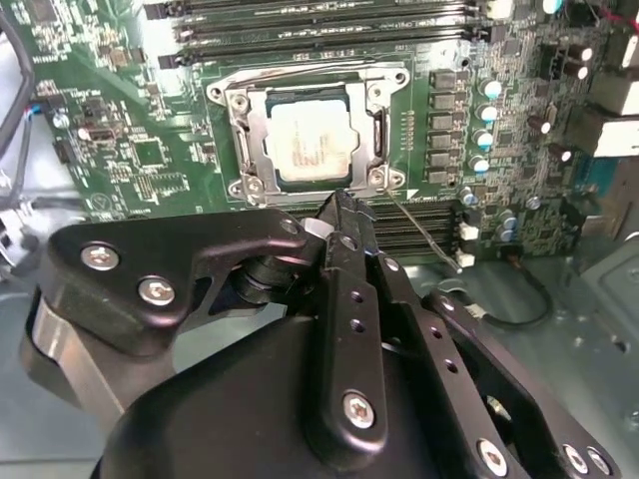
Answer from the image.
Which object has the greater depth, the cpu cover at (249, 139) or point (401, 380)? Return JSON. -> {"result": "cpu cover at (249, 139)"}
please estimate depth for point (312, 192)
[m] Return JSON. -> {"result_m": 0.227}
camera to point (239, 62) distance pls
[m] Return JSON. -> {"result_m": 0.193}
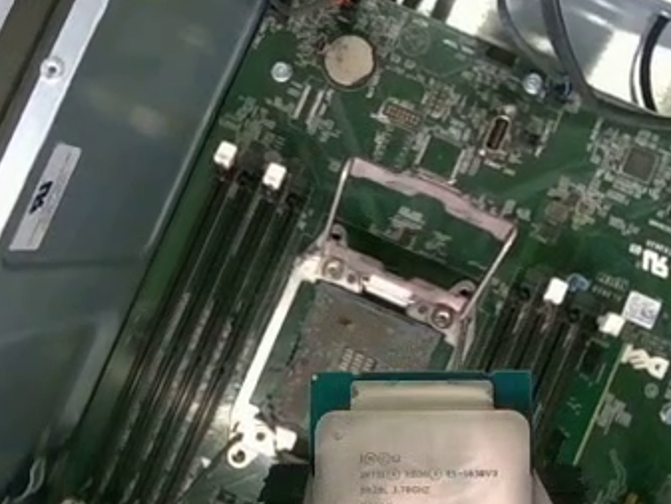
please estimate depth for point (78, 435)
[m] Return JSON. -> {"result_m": 0.322}
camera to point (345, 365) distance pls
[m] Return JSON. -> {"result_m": 0.313}
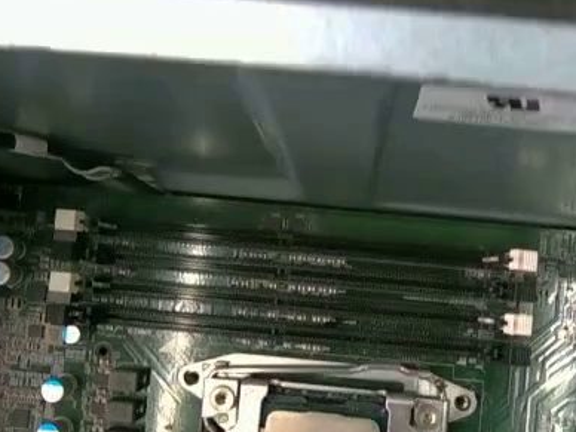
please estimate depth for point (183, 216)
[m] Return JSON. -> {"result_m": 0.210}
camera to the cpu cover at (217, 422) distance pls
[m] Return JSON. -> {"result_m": 0.198}
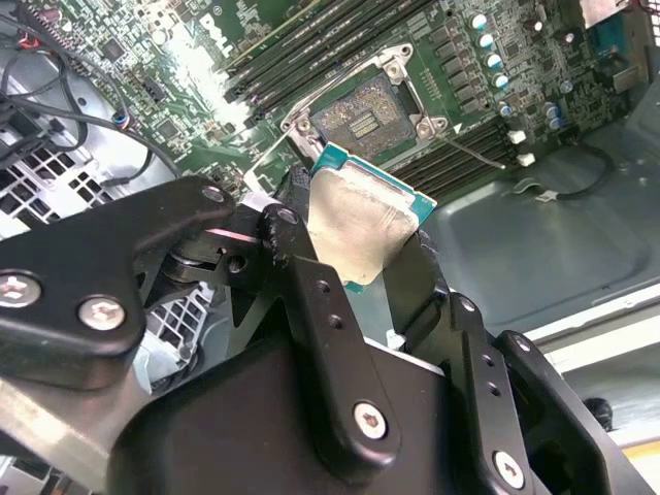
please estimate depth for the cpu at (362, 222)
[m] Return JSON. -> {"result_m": 0.147}
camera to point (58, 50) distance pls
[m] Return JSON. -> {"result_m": 0.256}
